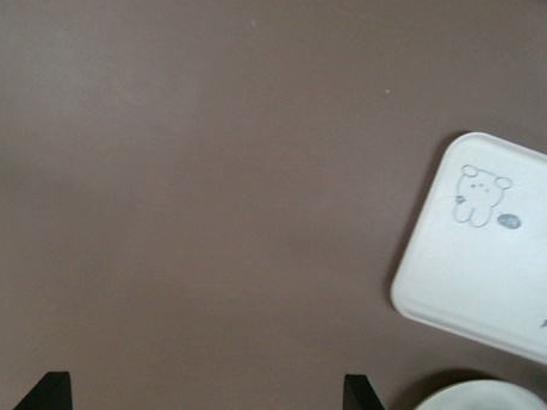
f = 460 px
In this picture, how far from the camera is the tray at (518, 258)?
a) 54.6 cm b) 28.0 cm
a
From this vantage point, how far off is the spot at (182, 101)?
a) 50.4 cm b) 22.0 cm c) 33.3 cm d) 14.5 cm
a
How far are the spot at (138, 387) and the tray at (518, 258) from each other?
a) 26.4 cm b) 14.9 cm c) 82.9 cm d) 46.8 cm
d
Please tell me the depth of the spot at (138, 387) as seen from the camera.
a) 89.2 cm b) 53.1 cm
b
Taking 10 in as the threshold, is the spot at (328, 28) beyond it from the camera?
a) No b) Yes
b
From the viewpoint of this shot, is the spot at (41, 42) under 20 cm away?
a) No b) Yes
a
